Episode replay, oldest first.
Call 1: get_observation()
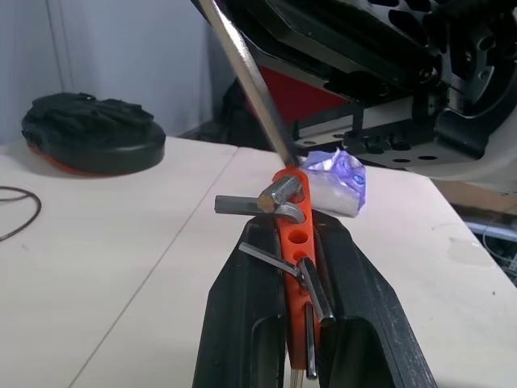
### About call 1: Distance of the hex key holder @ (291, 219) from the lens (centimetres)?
7.5 cm

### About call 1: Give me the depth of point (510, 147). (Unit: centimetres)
9.7 cm

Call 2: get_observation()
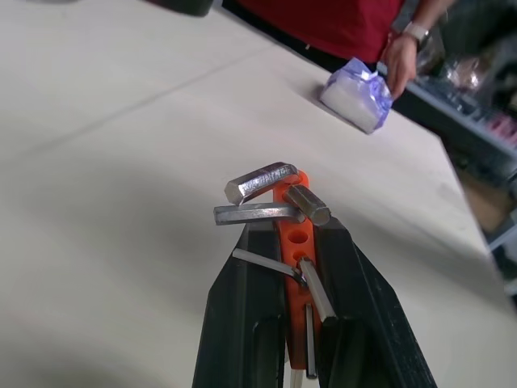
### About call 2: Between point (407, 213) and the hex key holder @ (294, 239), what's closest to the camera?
The hex key holder @ (294, 239)

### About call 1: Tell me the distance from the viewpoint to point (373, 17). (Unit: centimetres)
7.7 cm

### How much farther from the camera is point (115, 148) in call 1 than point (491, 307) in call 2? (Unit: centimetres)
19.0 cm

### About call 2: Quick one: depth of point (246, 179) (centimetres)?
7.9 cm

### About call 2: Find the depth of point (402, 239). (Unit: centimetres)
29.2 cm

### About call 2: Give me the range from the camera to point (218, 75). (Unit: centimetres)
37.5 cm

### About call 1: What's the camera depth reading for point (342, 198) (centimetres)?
44.5 cm

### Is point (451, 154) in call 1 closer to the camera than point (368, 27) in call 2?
Yes

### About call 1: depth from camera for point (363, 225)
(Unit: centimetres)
43.0 cm

